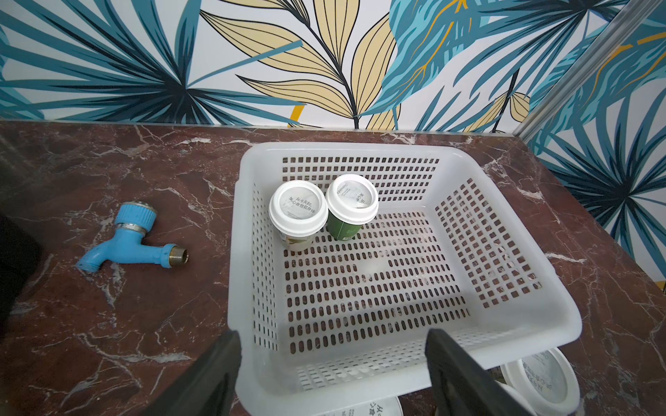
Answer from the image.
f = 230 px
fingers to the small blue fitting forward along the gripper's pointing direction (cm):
17
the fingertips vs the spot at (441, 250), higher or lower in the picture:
lower
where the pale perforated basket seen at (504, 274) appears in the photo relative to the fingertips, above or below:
above
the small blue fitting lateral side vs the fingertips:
left
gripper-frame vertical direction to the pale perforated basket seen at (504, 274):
down
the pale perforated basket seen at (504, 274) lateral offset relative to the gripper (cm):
right by 23
